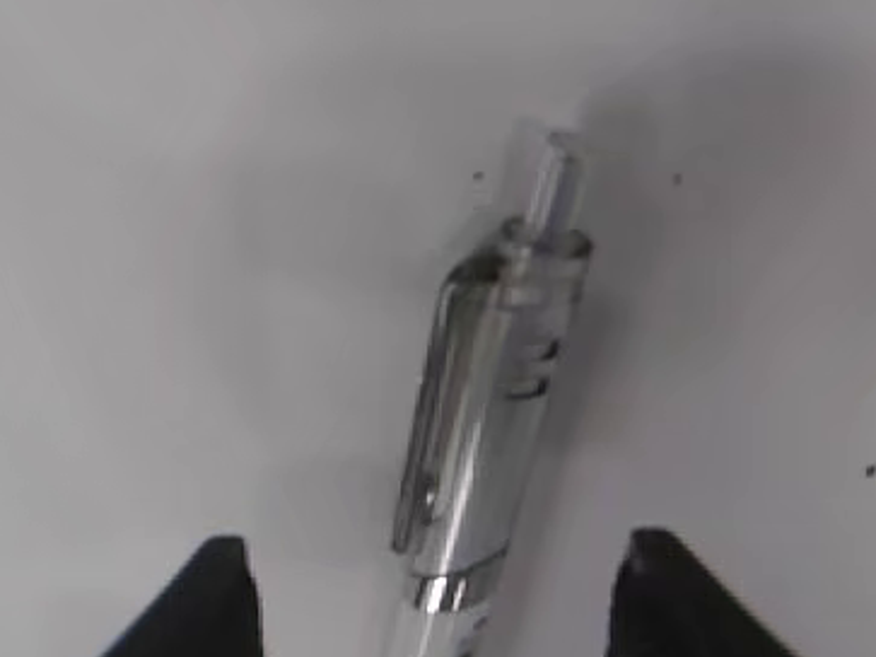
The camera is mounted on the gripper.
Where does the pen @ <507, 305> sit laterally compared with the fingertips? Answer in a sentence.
The horizontal offset in the image from the tool tip to the pen @ <507, 305> is 0.4 inches to the right.

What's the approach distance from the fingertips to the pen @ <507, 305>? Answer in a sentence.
Only counting the approach direction, the pen @ <507, 305> is forward of the fingertip plane by 0.9 inches.

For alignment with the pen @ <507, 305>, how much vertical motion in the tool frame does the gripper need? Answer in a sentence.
In the gripper frame, the vertical correction needed to align with the pen @ <507, 305> is 0.8 inches up.

